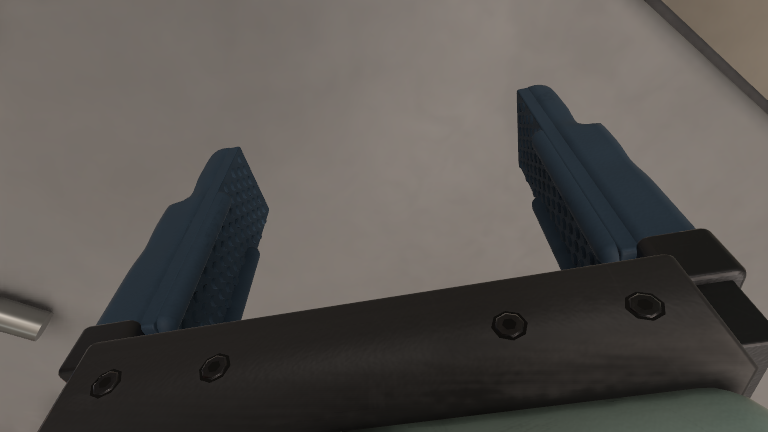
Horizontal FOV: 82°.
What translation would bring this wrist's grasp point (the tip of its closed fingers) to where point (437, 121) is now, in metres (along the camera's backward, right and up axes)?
(-0.115, 0.033, 0.036)

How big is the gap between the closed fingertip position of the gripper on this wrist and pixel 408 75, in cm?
11.5

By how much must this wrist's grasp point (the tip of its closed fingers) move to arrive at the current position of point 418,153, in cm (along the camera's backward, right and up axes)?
(-12.9, 2.3, 1.8)

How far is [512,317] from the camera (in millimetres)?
61

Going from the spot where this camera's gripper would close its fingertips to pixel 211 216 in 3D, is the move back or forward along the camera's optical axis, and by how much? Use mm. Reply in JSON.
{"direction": "back", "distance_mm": 33}

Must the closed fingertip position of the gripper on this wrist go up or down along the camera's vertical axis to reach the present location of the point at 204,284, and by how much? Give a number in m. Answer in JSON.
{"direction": "down", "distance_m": 0.038}

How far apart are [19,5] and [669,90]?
35.4cm

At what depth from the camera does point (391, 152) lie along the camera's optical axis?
28.0cm

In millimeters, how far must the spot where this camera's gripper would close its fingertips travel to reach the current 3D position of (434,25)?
117

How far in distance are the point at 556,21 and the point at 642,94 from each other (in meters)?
0.073

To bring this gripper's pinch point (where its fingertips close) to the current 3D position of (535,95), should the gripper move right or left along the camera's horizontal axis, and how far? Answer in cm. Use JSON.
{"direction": "right", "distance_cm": 4.6}

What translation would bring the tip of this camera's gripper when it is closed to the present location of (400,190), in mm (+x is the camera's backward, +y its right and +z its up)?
(-145, 12, -4)

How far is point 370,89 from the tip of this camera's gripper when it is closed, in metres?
0.115

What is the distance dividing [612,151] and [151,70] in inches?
9.42

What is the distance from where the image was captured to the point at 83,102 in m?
0.254

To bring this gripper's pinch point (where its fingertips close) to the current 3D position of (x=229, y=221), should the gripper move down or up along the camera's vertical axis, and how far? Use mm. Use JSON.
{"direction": "down", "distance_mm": 23}

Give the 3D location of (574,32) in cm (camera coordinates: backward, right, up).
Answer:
(-23.8, 10.2, 9.9)

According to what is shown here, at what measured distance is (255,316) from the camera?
372 millimetres

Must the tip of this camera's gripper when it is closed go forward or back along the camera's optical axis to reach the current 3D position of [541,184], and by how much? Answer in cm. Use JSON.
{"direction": "back", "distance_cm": 2.7}

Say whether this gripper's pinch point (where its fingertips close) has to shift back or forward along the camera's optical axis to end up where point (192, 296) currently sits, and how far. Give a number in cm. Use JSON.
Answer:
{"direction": "back", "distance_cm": 4.6}
